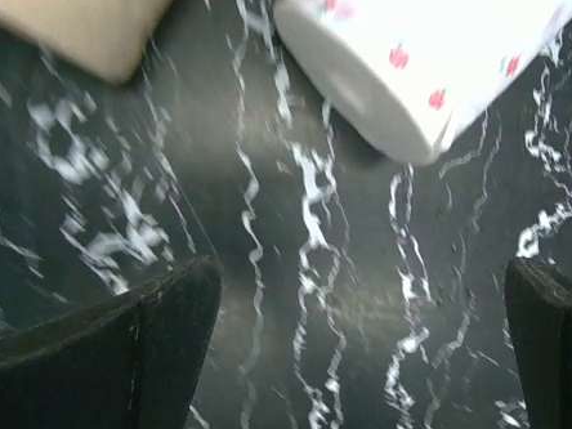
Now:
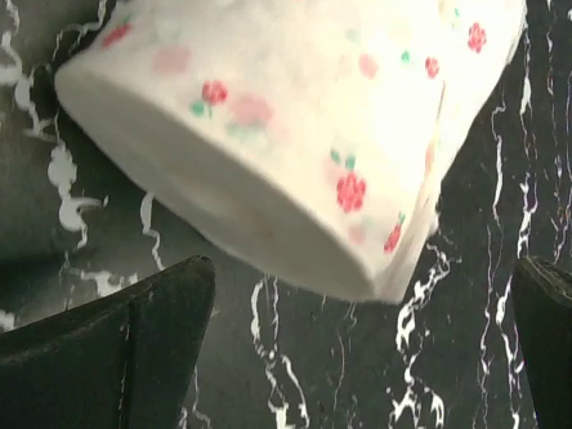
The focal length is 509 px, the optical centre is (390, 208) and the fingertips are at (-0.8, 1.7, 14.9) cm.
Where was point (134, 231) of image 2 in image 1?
[318, 123]
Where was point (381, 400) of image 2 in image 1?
[497, 304]
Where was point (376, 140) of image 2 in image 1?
[415, 28]
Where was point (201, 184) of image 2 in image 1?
[340, 77]
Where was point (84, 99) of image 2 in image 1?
[287, 27]
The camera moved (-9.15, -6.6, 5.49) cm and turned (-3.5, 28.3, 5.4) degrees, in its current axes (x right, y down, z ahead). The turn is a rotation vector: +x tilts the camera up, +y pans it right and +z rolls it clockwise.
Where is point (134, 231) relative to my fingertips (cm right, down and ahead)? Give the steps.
Same point in image 1: (318, 123)
Lens distortion: small
Without the rotation = (318, 123) rotated by (3.5, -28.3, -5.4) degrees = (0, 89)
Parallax in y = 89 - 231 = -142 px
Pixels from centre = 89 - 208 = -119 px
Depth = (focal length * move down - pixels from centre * move ahead) / parallax = (509 * (-6.6) - (-119) * 5.49) / (-142) = (-3359.4 - (-653.31)) / (-142) = -2706.09 / (-142) = 19.1 cm
Right of the camera = (x - centre x) * depth / focal length = (134 - 390) * 19.1 / 509 = -9.6 cm
Down from the camera = (y - centre y) * depth / focal length = (231 - 208) * 19.1 / 509 = 0.9 cm
Offset = (right, down, depth) - fingertips = (-9.6, 0.9, 19.1) - (-0.8, 1.7, 14.9) = (-8.8, -0.8, 4.2) cm
Between the fingers? no
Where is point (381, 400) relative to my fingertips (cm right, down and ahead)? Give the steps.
Same point in image 1: (497, 304)
Lens distortion: small
Without the rotation = (497, 304) rotated by (3.5, -28.3, -5.4) degrees = (248, 274)
Parallax in x = 248 - 381 = -133 px
Pixels from centre = 248 - 390 = -142 px
Depth = (focal length * move right - pixels from centre * move ahead) / parallax = (509 * (-9.15) - (-142) * 5.49) / (-133) = (-4657.35 - (-779.58)) / (-133) = -3877.77 / (-133) = 29.2 cm
Right of the camera = (x - centre x) * depth / focal length = (381 - 390) * 29.2 / 509 = -0.5 cm
Down from the camera = (y - centre y) * depth / focal length = (400 - 208) * 29.2 / 509 = 11.0 cm
Offset = (right, down, depth) - fingertips = (-0.5, 11.0, 29.2) - (-0.8, 1.7, 14.9) = (0.3, 9.3, 14.3) cm
Between the fingers? no
